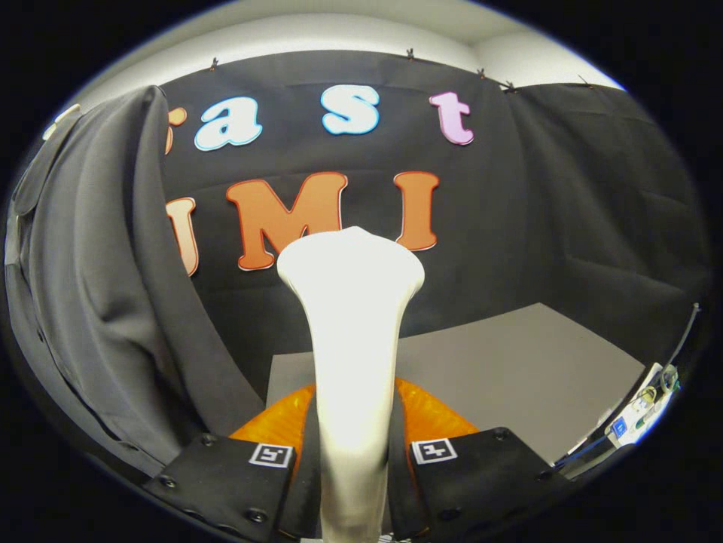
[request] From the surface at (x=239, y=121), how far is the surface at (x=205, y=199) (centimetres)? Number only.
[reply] 34.1
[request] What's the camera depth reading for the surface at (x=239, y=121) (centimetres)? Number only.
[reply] 62.7
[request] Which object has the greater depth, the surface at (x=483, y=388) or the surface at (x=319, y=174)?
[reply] surface at (x=319, y=174)
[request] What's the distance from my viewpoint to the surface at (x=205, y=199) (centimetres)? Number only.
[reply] 68.4
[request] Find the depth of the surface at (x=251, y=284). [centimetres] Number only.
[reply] 80.1
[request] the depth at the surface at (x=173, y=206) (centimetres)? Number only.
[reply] 64.6
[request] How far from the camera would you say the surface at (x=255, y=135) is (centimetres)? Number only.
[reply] 66.1
